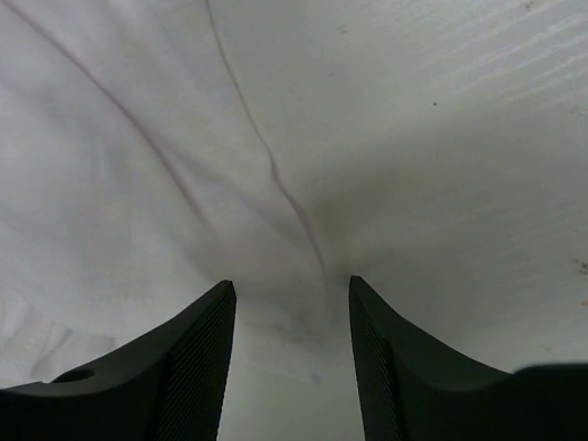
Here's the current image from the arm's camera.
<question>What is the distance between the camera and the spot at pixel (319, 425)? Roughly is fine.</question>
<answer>Looks like 18 cm.</answer>
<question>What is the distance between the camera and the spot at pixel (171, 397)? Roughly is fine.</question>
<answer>Looks like 8 cm.</answer>
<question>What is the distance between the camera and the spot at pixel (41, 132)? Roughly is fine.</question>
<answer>Looks like 17 cm.</answer>
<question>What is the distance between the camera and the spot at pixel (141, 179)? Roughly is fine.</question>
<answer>Looks like 17 cm.</answer>
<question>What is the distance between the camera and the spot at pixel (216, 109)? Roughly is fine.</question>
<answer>Looks like 15 cm.</answer>
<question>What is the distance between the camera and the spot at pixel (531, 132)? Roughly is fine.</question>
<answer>Looks like 12 cm.</answer>
